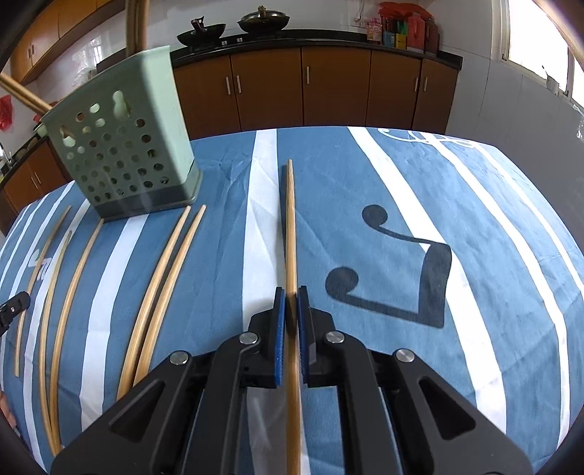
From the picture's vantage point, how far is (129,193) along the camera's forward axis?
0.168 m

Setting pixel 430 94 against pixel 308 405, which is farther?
pixel 430 94

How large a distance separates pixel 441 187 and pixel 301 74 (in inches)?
45.32

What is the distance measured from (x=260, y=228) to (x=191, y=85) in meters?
1.222

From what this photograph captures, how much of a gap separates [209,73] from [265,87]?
0.321 meters

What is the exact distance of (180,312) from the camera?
123mm

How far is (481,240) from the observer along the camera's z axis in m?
0.151

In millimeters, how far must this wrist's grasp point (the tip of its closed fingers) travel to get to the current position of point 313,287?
14

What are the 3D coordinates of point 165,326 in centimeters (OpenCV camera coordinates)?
(-7.9, 5.5, 11.7)

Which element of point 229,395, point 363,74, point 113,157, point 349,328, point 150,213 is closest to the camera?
point 229,395

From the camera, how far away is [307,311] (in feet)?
0.316

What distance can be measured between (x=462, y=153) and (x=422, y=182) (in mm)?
163

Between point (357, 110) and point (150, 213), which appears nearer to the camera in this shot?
point (150, 213)

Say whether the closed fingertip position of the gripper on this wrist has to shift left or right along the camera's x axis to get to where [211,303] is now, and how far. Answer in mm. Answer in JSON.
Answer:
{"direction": "left", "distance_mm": 51}

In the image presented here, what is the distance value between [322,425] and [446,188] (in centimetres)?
24.1

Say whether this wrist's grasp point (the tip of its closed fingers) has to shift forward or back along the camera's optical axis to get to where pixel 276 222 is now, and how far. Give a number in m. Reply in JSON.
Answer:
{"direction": "forward", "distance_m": 0.042}

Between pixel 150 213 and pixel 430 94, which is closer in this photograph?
pixel 150 213

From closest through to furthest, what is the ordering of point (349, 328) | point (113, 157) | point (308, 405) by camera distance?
point (308, 405)
point (349, 328)
point (113, 157)

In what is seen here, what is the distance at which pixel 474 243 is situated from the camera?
0.149m

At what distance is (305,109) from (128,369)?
53.46 inches

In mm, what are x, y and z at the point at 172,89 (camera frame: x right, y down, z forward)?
(-97, -121, 135)

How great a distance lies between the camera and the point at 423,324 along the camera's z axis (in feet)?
0.367

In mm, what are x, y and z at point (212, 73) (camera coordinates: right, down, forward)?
(-416, -860, 904)

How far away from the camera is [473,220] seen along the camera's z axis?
0.549ft

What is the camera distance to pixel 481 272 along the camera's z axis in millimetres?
129

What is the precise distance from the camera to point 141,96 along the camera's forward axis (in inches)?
4.18

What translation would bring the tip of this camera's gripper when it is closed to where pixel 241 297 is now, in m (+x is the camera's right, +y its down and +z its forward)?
(-0.031, 0.000, 0.001)
